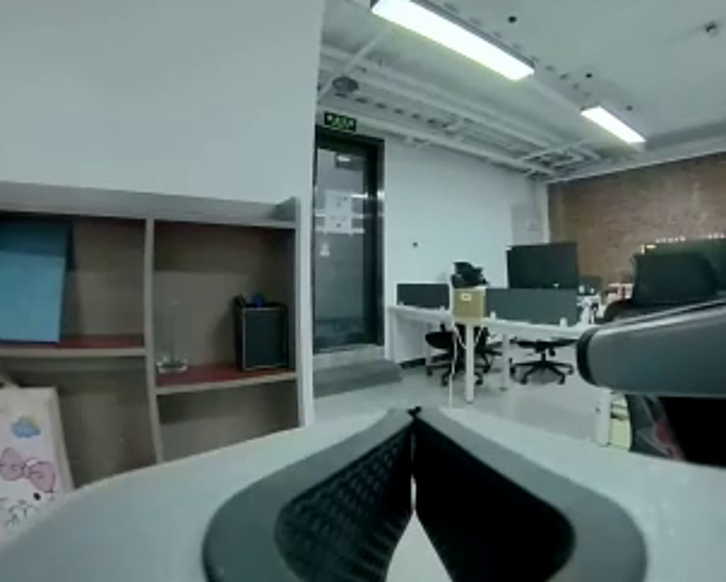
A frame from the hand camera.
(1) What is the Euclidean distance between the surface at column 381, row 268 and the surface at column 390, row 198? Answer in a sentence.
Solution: The segment joining the surface at column 381, row 268 and the surface at column 390, row 198 has a length of 0.79m.
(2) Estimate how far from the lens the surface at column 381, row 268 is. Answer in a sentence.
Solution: From the lens, the surface at column 381, row 268 is about 3.90m away.
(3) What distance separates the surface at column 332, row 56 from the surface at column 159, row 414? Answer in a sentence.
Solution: The distance separating the surface at column 332, row 56 and the surface at column 159, row 414 is roughly 2.48m.
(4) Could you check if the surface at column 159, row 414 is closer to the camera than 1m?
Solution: Yep
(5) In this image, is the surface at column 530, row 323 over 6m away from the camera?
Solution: Nope
